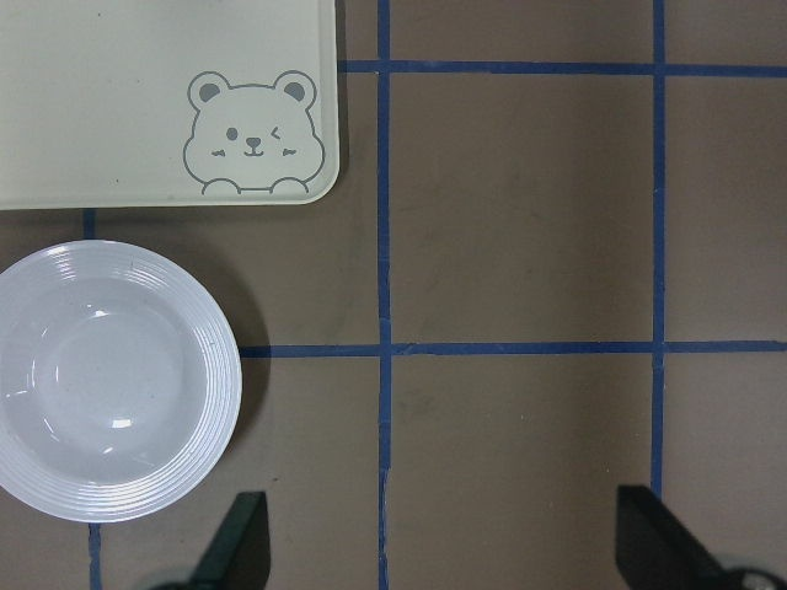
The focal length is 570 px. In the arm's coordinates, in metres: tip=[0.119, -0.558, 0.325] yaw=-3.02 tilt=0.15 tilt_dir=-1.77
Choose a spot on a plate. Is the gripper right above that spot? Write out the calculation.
Plate: at (121, 363)
Going straight down, the gripper lands at: (394, 375)
Error right in the picture ≈ -0.226 m
Error up in the picture ≈ 0.017 m
Picture right, in the arm's axes = (cos(yaw), sin(yaw)) = (cos(-3.02), sin(-3.02)) = (-0.993, -0.121)
Picture up, in the arm's axes = (-sin(yaw), cos(yaw)) = (0.121, -0.993)
Move = error right × picture right + error up × picture up = -0.226 × (-0.993, -0.121) + 0.017 × (0.121, -0.993) = (0.226, 0.010) m
Target = tip + move = (0.119, -0.558) + (0.226, 0.010) = (0.345, -0.548) m
Length of the move = √(0.226² + 0.010²) = 0.226 m
Lined up (within 0.02 m)? 0.226 ≥ 0.02, so no
